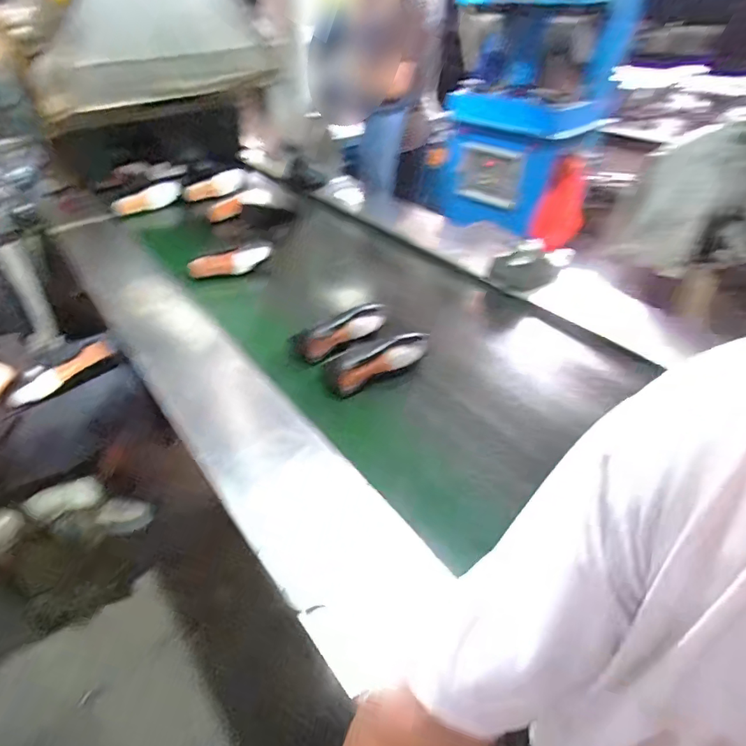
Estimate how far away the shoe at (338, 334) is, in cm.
122.6
